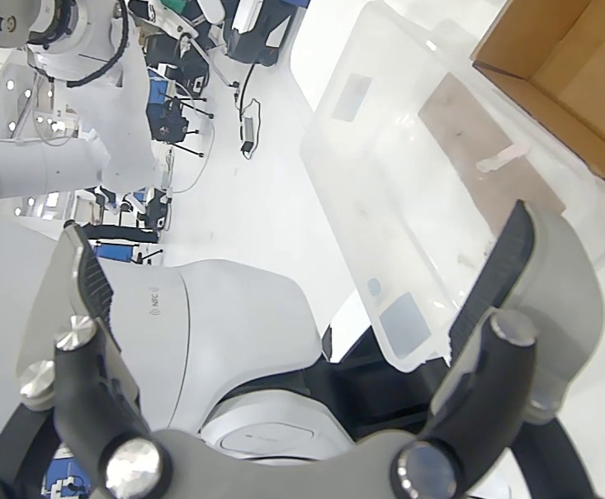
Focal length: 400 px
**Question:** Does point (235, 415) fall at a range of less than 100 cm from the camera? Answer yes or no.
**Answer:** yes

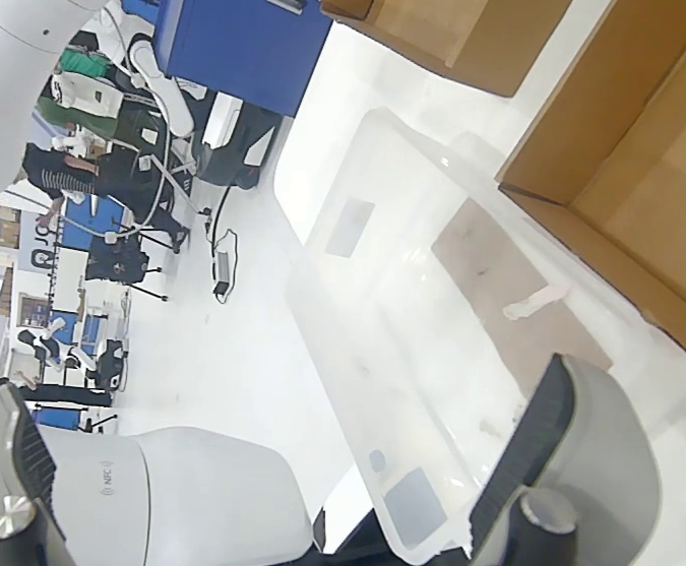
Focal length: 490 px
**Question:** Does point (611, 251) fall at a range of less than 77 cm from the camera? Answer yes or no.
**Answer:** yes

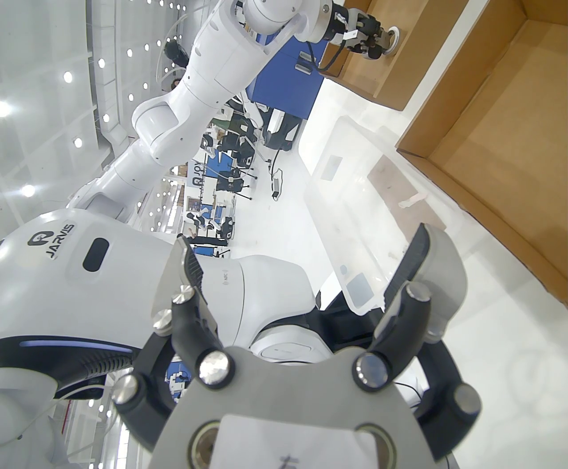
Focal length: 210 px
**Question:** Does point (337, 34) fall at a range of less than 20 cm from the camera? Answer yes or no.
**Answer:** no

